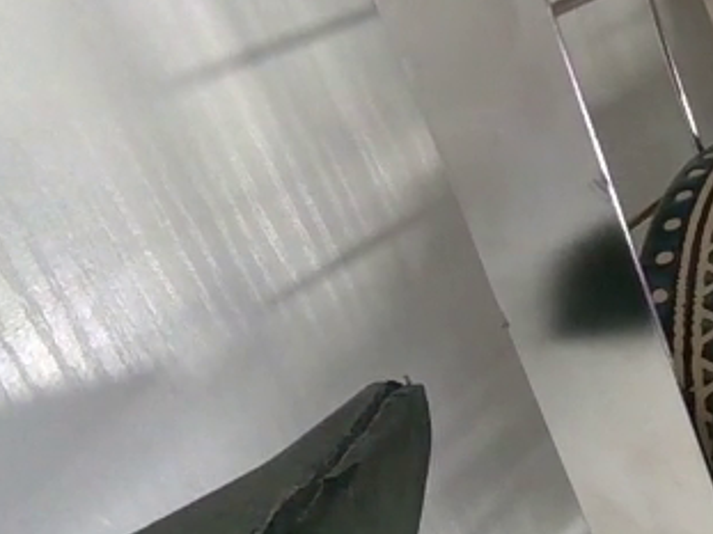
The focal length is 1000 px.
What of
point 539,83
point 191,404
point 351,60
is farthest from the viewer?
point 351,60

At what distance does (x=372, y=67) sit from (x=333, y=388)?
0.065 meters

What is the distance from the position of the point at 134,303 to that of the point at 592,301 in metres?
0.075

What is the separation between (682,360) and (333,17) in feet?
0.323

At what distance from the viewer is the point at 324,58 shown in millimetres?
200

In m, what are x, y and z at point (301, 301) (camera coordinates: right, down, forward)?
(-0.009, 0.005, 0.192)

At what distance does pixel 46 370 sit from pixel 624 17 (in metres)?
0.166

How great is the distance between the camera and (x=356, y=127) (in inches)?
8.02

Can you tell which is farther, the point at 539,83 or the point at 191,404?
the point at 191,404

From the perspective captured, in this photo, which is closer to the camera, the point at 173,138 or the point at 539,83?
the point at 539,83

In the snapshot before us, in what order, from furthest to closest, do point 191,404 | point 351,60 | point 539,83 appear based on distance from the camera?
point 351,60 > point 191,404 > point 539,83

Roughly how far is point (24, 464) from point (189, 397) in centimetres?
2.7

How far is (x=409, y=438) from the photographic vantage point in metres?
0.140

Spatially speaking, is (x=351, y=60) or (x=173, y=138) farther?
(x=351, y=60)

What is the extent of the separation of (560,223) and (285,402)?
0.068 meters

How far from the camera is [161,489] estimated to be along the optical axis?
17.4 centimetres

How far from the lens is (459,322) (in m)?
0.214

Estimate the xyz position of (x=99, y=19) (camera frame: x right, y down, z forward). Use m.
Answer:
(-0.040, -0.041, 0.175)

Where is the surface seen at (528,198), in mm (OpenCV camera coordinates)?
(26, -11, 147)

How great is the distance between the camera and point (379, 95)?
0.207 metres

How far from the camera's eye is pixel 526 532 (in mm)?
219

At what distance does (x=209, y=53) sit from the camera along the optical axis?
0.186 m

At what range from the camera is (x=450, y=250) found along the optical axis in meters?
0.215
